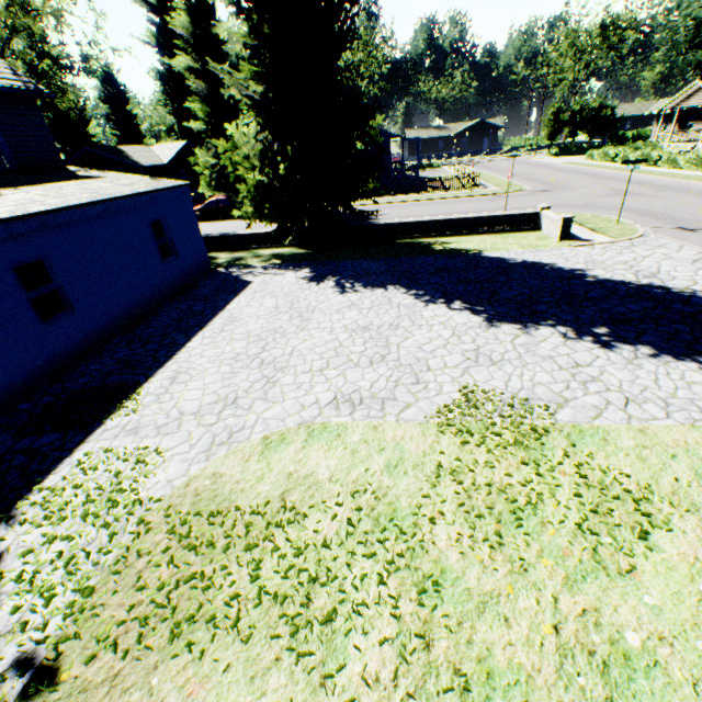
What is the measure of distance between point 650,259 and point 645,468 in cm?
990

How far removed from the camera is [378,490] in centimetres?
479

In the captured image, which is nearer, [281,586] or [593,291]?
[281,586]

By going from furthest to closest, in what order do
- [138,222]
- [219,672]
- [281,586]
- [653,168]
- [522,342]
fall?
[653,168]
[138,222]
[522,342]
[281,586]
[219,672]

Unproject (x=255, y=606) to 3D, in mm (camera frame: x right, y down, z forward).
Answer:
(-1004, 2668, 3672)

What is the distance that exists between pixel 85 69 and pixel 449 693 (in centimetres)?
2922

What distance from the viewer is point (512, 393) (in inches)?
248

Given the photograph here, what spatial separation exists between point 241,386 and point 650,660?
22.2 ft

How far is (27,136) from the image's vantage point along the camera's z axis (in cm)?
1289

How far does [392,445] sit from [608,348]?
525 cm

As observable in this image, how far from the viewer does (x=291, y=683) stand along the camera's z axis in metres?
3.13

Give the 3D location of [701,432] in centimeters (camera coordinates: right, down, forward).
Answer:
(514, 120, 514)

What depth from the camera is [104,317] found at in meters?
10.1

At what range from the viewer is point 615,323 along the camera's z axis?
8141mm

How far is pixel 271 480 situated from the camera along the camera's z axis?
5.11 meters

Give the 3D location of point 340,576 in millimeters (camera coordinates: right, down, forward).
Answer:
(-115, 2492, 3881)

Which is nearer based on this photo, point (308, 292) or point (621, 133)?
point (308, 292)

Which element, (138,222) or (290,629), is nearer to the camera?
(290,629)

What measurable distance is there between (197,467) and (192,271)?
1104cm

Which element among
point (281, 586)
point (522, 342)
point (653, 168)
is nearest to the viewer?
point (281, 586)

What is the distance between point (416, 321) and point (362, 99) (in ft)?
35.0

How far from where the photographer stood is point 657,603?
339 centimetres

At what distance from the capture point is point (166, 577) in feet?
13.3
